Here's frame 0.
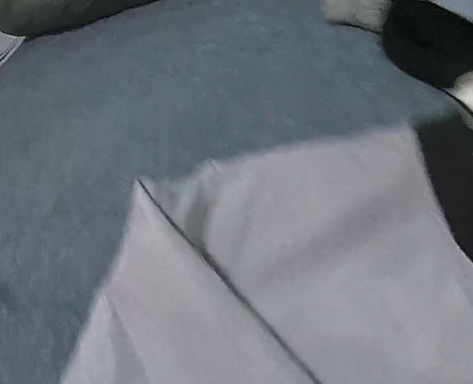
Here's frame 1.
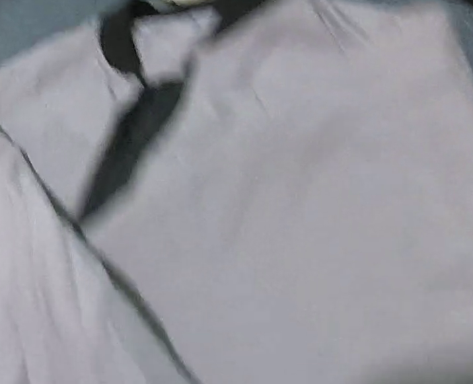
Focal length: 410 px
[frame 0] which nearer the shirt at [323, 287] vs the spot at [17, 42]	shirt at [323, 287]
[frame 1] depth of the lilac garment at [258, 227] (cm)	20.1
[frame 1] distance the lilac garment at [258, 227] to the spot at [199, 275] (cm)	3.8
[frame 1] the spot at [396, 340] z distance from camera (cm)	15.4
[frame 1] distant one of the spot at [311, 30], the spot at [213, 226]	spot at [311, 30]
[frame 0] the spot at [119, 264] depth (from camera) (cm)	23.0
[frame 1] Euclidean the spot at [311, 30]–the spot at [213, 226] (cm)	19.4
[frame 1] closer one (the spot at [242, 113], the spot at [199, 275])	spot at [199, 275]
